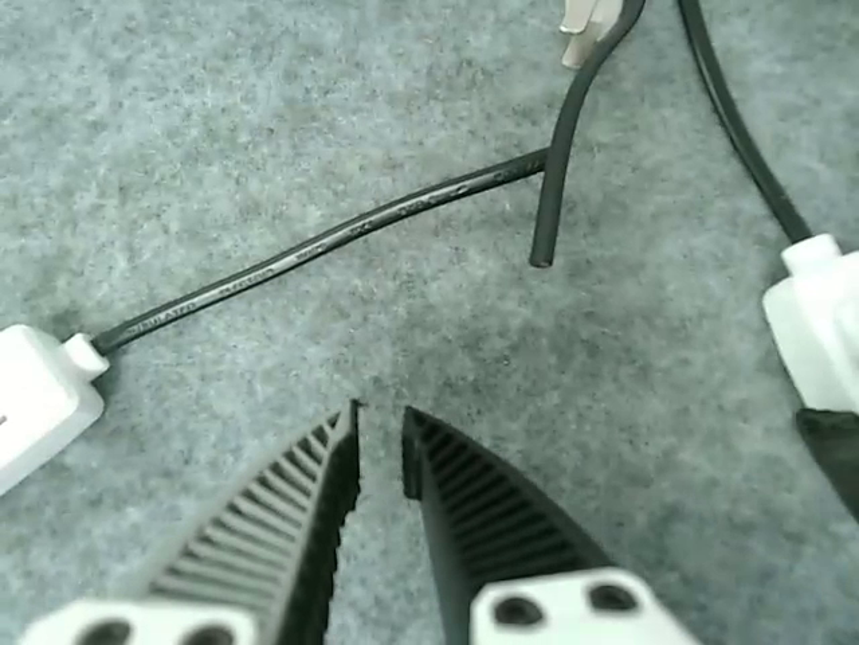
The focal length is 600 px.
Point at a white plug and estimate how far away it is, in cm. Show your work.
Pixel: (812, 308)
Opposite edges: (811, 238), (811, 407)
Size in pixels = 407 - 238 = 169 px
Actual size ≈ 4.0 cm
Distance from the camera = focal length · actual size / size in pixels = 600 · 4.0 / 169 = 14.2 cm
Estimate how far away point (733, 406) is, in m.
0.153
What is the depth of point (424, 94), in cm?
17.3
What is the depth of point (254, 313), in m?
0.165
